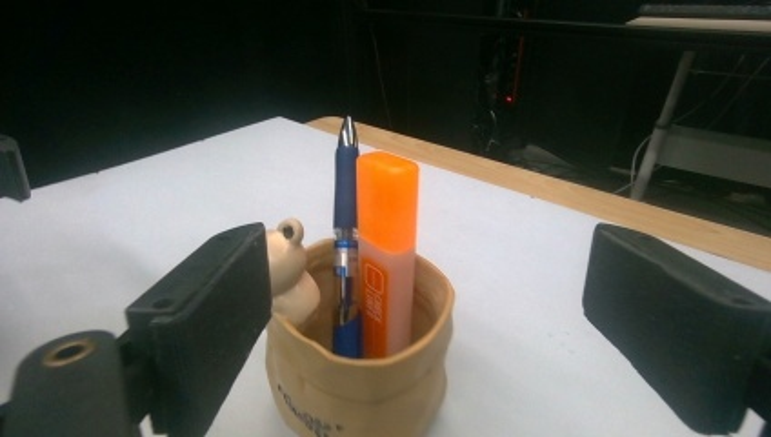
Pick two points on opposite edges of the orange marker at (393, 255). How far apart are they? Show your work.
Actual size ≈ 2.5 cm
Edges: (358, 254), (415, 256)
Apparent size = √((415 - 358)² + (256 - 254)²) = 57 px
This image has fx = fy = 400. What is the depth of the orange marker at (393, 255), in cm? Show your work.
Distance = focal length · actual size / apparent size = 400 · 2.5 / 57 = 17.5 cm
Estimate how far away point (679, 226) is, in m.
0.366
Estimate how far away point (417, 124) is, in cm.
153.1
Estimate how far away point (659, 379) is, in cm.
7.5
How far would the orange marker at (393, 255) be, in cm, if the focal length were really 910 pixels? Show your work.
Distance = focal length · actual size / apparent size = 910 · 2.5 / 57 = 39.9 cm
